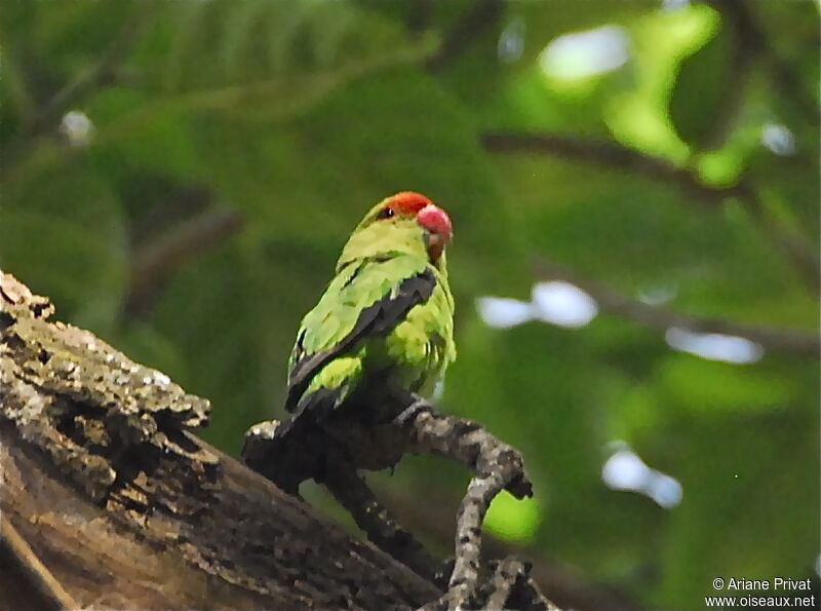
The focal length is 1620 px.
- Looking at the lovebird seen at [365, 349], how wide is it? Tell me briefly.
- Approximately 0.066 metres.
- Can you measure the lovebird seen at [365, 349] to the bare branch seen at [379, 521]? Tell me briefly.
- That's roughly 0.100 metres.
